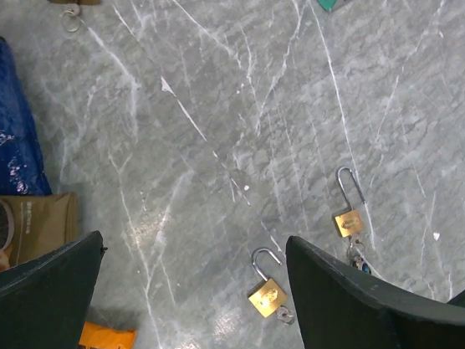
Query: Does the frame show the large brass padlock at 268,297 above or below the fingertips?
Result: below
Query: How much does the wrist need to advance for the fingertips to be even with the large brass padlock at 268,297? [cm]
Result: 7.7 cm
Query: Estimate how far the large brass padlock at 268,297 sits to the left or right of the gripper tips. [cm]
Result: 7.7 cm right
